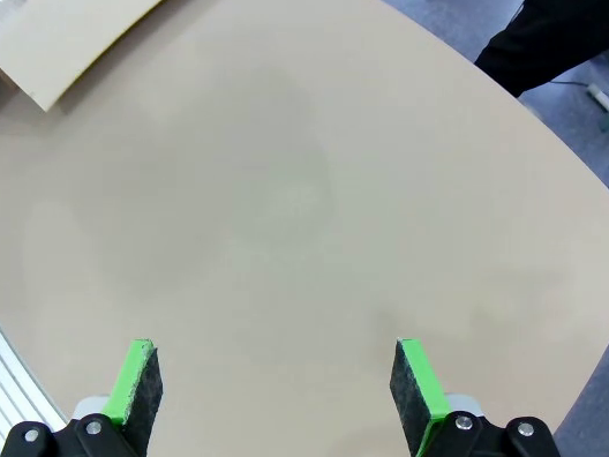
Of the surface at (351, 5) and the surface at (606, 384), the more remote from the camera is the surface at (606, 384).
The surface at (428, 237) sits 395mm from the camera.
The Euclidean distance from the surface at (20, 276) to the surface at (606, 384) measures 1710mm.
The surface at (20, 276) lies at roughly 381mm from the camera.
